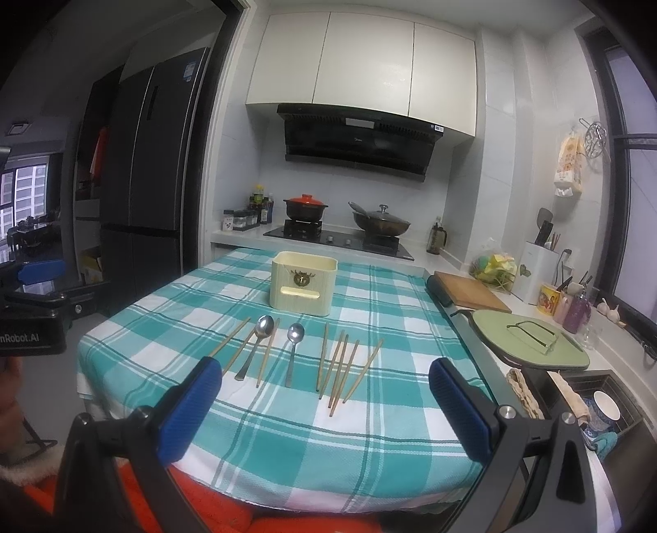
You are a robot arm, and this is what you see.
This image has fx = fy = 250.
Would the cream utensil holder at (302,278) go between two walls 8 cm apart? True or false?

False

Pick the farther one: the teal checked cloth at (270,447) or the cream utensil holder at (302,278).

The cream utensil holder

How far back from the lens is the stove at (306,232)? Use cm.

132.9 cm

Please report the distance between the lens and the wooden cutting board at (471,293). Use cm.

73.2 cm

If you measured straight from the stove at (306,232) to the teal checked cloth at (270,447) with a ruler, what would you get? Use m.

1.165 m

